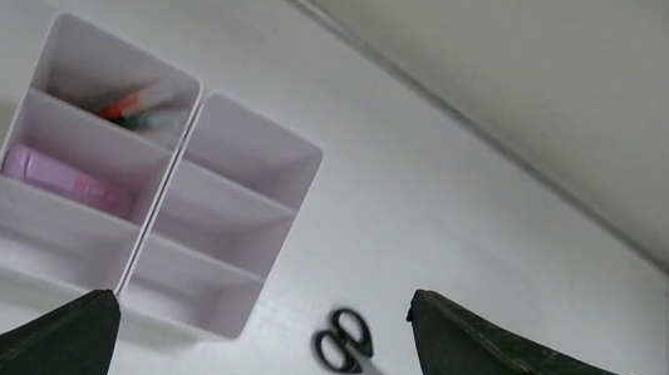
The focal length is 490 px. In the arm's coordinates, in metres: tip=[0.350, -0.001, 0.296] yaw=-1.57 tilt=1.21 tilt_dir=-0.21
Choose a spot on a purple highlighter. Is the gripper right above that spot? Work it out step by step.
Purple highlighter: at (67, 179)
Spot straight below the gripper: (106, 349)
Gap right in the image ~ -0.047 m
Gap up in the image ~ 0.107 m
Image right, in the arm's axes = (cos(yaw), sin(yaw)) = (cos(-1.57), sin(-1.57)) = (0.001, -1.000)
Image up, in the arm's axes = (-sin(yaw), cos(yaw)) = (1.000, 0.001)
Move = gap right * image right + gap up * image up = -0.047 * (0.001, -1.000) + 0.107 * (1.000, 0.001) = (0.107, 0.047) m
New position = tip + move = (0.350, -0.001) + (0.107, 0.047) = (0.457, 0.046) m
Length of the move = sqrt(0.107**2 + 0.047**2) = 0.117 m
Lined up (within 0.02 m)? 0.117 >= 0.02, so no
